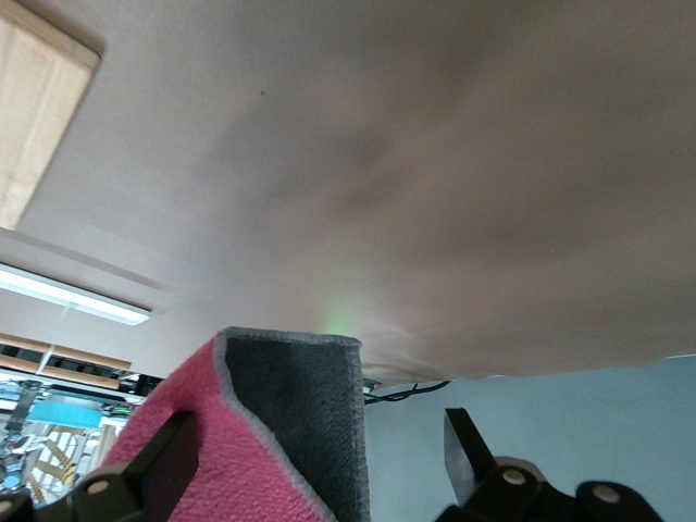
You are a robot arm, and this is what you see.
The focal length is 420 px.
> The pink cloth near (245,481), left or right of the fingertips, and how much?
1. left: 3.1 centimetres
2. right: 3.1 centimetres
1
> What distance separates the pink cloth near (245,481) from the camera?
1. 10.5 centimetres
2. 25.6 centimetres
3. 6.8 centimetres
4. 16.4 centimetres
4
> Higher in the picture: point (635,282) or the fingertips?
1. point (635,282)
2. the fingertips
1
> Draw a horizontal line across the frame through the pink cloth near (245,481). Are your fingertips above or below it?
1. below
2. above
2
